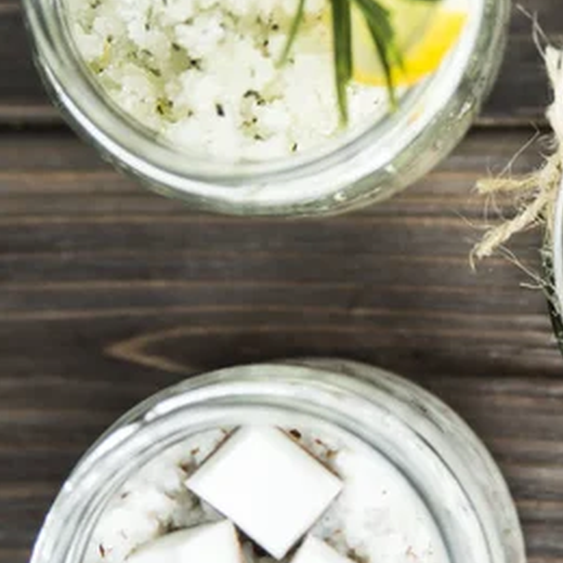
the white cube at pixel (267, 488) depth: 297 mm
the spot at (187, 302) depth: 350 mm
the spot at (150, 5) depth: 290 mm
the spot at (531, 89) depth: 342 mm
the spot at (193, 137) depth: 289 mm
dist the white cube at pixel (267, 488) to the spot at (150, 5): 74 mm
